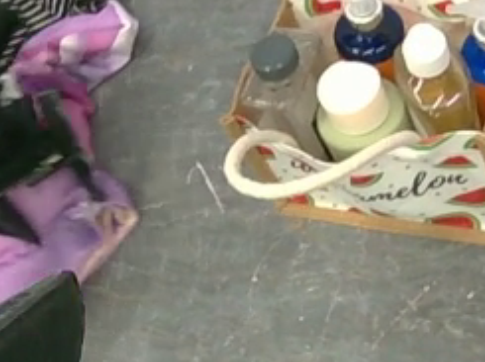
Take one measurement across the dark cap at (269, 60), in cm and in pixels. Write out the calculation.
Physical size ~ 3.5 cm
Edges: (253, 68), (296, 47)
Apparent size = sqrt((296 - 253)**2 + (68 - 47)**2) = 48 px
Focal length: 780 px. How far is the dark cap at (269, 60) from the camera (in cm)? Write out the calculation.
Distance from the camera = focal length * physical size / apparent size = 780 * 3.5 / 48 = 56.9 cm
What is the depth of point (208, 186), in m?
0.754
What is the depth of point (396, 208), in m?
0.629
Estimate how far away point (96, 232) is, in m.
0.749
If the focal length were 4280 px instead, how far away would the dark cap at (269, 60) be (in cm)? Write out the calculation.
Distance from the camera = focal length * physical size / apparent size = 4280 * 3.5 / 48 = 312.1 cm
